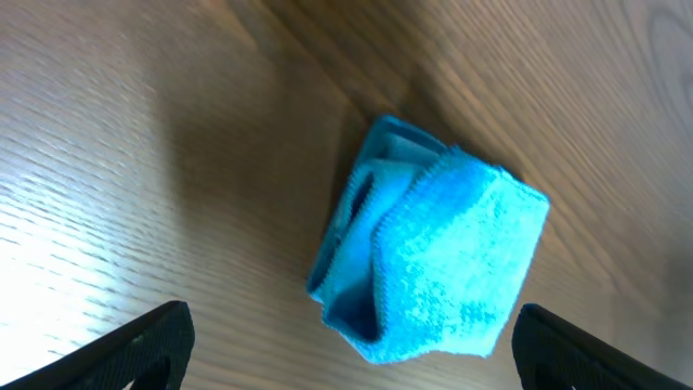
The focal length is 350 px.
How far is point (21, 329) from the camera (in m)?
0.147
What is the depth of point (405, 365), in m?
0.255
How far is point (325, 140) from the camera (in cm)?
19.8
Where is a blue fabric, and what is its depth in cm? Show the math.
Pixel: (422, 265)
Edges: (380, 363), (467, 154)
Size in pixels = √((467 - 380)² + (363 - 154)²) = 226 px
True size ≈ 11.6 cm
Depth = focal length · true size / size in pixels = 350 · 11.6 / 226 = 18.0 cm
